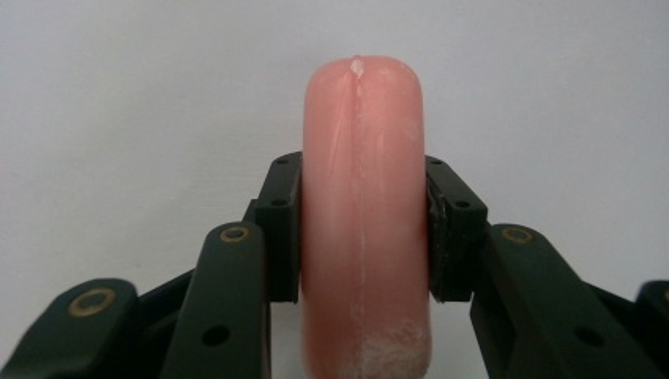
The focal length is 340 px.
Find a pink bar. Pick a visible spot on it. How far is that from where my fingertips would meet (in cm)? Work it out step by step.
Where the fingertips would meet: pixel (349, 174), depth ≈ 10.8 cm
Pink bar: pixel (365, 327), depth ≈ 6.7 cm
Forward = object depth − fingertip depth = 6.7 − 10.8 = -4.1 cm
Right of the fingertips ≈ 0.1 cm
Down from the fingertips ≈ 3.2 cm
Total distance = √(forward² + right² + down²) = √((-4.1)² + 0.1² + 3.2²) = 5.2 cm
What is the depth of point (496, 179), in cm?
14.2
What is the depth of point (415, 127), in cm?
7.5
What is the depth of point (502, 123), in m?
0.146
